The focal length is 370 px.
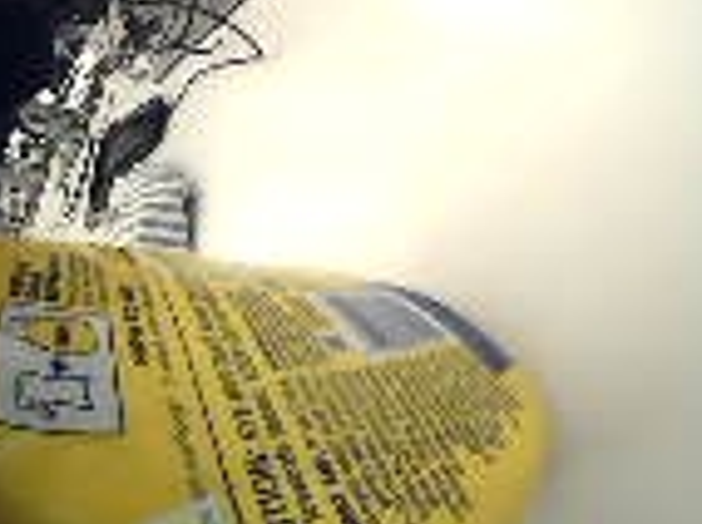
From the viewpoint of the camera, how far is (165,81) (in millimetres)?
369

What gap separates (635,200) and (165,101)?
0.416m

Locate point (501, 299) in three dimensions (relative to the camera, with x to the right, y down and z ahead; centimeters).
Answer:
(4.8, 1.4, 11.7)

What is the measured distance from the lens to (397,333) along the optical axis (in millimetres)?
87

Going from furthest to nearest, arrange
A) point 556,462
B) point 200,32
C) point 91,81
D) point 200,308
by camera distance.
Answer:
point 91,81 > point 200,32 > point 556,462 > point 200,308

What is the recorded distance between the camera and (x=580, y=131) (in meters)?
0.102

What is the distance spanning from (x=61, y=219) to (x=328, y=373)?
0.894m

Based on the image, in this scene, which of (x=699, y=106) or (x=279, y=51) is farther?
(x=279, y=51)

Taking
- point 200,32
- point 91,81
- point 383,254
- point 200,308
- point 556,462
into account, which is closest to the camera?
point 200,308

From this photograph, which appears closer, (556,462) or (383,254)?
(556,462)

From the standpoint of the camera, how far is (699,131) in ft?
0.251

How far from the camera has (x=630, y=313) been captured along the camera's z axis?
0.298ft

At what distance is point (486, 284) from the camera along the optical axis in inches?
4.75

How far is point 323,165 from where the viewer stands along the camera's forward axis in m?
0.179

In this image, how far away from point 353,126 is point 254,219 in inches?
3.16

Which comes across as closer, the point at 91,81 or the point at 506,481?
the point at 506,481

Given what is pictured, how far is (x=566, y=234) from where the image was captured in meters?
0.104

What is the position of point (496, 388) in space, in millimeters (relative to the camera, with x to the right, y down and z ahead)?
(37, 34, 95)

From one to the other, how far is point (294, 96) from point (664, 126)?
18.7 centimetres

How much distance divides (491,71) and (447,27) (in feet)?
0.119

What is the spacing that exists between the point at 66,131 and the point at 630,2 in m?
0.990

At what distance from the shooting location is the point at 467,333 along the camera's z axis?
101 mm

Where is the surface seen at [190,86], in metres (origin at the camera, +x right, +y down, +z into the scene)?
(-0.158, -0.159, 0.315)
